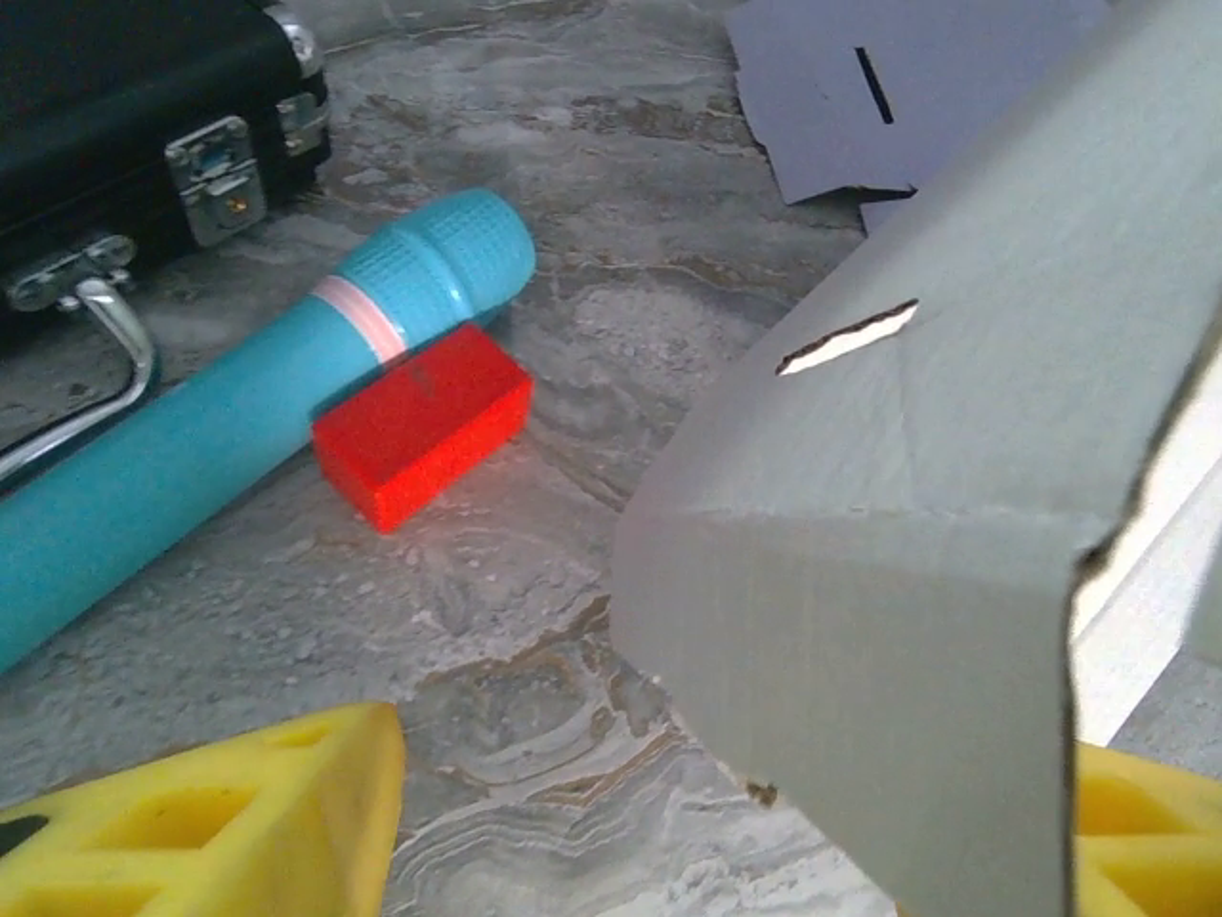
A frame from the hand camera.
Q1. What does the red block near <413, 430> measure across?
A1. 1.5 inches

